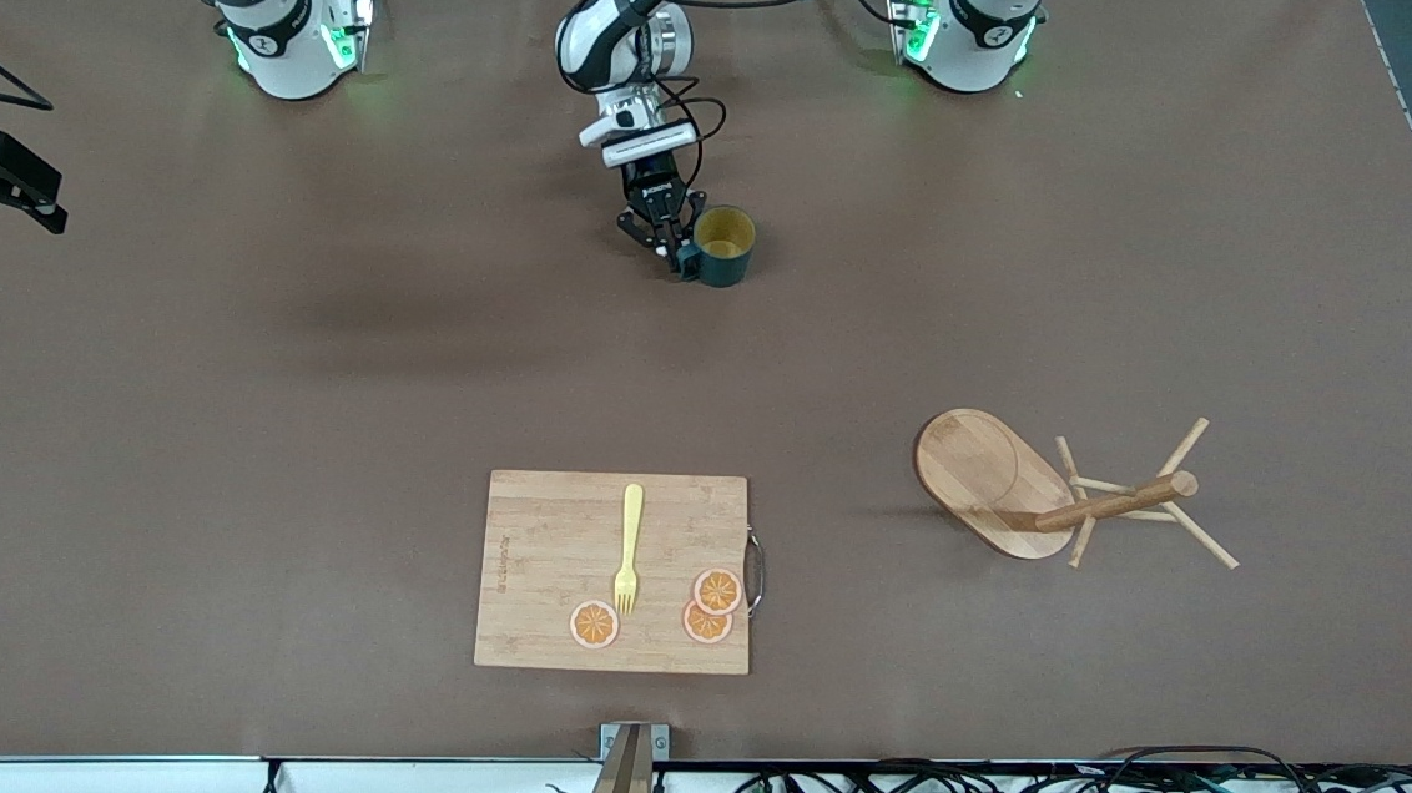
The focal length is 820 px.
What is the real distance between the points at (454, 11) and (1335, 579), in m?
1.458
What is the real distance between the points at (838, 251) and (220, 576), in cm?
93.5
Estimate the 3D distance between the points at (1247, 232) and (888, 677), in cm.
83.4
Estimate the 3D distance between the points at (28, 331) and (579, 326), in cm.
77.8
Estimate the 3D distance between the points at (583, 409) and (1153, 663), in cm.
75.7
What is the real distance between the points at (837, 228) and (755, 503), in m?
0.423
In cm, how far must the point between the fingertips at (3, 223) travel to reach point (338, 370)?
49.3
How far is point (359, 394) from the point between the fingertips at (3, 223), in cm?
50.2
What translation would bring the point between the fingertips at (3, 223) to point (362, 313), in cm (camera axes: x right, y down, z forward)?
13.7, 5.5, 49.0
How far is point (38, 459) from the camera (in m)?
1.094
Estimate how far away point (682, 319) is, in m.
1.150
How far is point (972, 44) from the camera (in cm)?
120.6
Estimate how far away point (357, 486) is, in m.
1.078
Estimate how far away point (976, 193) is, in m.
1.211
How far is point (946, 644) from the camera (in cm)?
99.1
